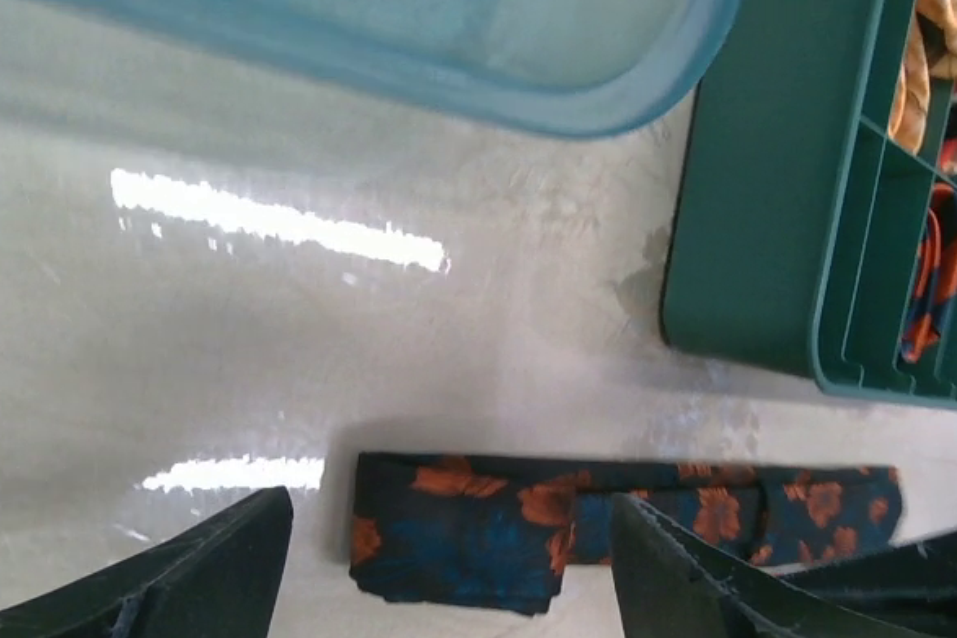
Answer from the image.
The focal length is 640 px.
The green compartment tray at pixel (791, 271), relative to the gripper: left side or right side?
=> Right.
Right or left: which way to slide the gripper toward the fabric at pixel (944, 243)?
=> Right.
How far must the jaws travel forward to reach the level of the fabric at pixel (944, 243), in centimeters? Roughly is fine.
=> About 21 centimeters.
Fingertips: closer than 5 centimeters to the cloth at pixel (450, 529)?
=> No.
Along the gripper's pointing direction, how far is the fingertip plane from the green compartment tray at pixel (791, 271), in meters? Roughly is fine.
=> About 0.12 meters.
